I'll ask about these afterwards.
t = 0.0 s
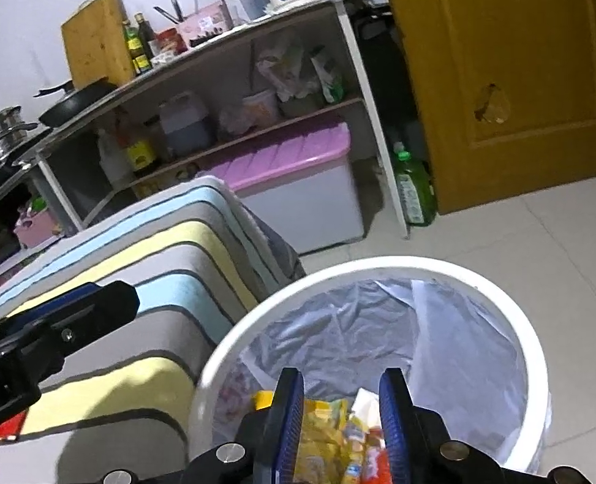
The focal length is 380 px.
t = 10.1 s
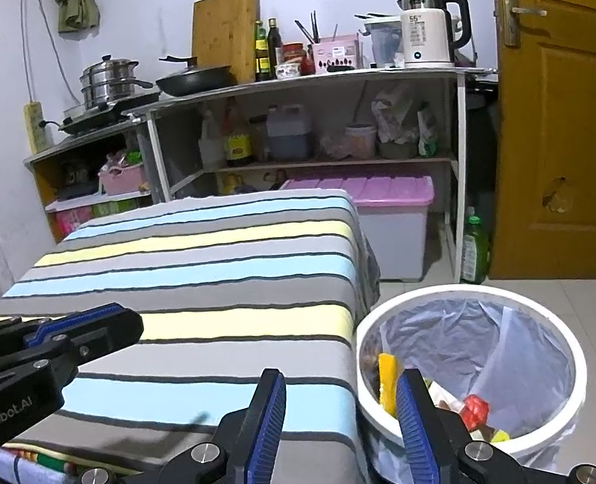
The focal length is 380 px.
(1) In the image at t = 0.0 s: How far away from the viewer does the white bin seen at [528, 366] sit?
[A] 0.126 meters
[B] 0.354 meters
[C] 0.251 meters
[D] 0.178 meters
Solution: [D]
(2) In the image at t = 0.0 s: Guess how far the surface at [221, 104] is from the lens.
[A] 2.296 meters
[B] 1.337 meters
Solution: [B]
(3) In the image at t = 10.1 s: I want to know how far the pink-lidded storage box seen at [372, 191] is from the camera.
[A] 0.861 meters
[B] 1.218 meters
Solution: [B]
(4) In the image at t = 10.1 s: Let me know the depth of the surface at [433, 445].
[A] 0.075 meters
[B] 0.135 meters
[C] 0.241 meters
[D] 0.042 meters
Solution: [A]
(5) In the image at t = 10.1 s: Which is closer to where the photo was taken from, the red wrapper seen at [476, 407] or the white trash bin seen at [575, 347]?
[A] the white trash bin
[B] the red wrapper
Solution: [A]
